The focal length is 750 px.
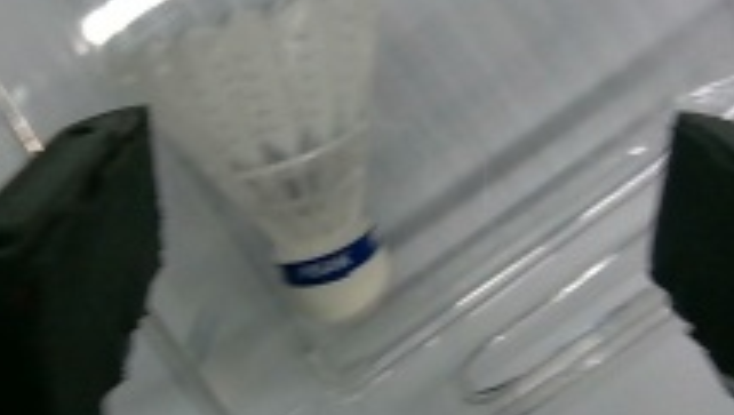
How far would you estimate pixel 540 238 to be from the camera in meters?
0.200

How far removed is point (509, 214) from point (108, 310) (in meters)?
0.133

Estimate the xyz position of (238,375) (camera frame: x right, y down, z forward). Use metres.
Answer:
(-0.034, 0.044, 0.202)

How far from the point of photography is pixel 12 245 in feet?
0.232

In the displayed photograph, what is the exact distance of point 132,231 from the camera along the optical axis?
0.093 meters

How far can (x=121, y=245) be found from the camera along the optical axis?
89 millimetres

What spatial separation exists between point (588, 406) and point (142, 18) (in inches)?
6.22

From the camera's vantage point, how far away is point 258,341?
0.201m

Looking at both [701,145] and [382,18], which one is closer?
[701,145]

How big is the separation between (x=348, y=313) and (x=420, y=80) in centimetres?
6.4

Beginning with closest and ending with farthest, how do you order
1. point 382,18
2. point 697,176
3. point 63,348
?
1. point 63,348
2. point 697,176
3. point 382,18

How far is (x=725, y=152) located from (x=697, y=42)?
0.121 meters

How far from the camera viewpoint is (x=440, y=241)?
199 mm

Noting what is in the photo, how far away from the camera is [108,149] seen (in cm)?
9.0

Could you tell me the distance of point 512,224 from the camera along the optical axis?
0.199 m

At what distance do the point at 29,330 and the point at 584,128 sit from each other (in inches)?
6.27

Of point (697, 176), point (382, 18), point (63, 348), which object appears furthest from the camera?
point (382, 18)

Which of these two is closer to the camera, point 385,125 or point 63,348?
point 63,348

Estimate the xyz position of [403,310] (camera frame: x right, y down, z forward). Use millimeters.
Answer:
(9, 27, 201)

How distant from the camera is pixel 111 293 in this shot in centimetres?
8.6

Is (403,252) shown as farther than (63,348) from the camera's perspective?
Yes

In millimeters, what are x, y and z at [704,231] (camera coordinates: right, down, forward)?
(41, 3, 93)

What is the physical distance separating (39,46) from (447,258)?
0.125 meters
